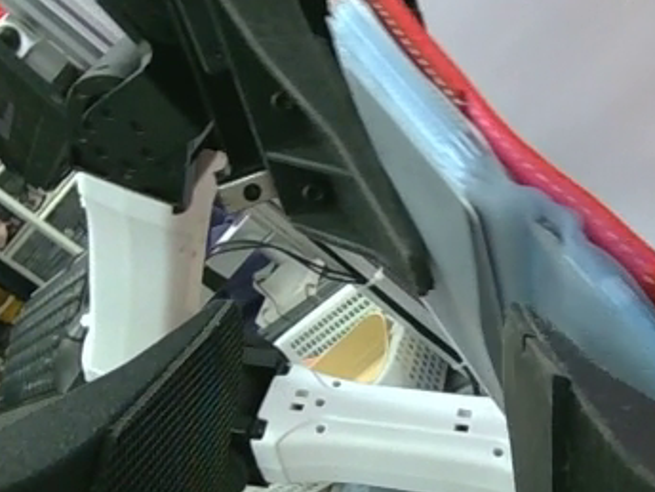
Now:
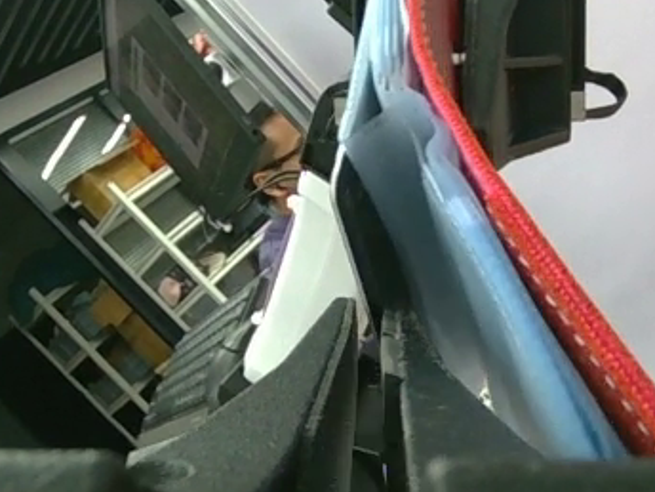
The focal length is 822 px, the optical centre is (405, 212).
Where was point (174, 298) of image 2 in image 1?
[1, 239]
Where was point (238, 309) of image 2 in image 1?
[77, 289]
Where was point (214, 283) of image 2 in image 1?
[43, 218]
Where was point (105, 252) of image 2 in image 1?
out of view
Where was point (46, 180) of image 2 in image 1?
out of view
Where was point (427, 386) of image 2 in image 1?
on the gripper
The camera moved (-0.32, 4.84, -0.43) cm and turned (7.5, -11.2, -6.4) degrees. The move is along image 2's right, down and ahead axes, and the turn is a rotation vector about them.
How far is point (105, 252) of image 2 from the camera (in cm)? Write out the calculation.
In image 1: out of view, so can't triangulate
Estimated depth ≈ 424.8 cm
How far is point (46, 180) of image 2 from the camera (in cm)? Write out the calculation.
In image 1: out of view, so can't triangulate
Estimated depth ≈ 421.1 cm
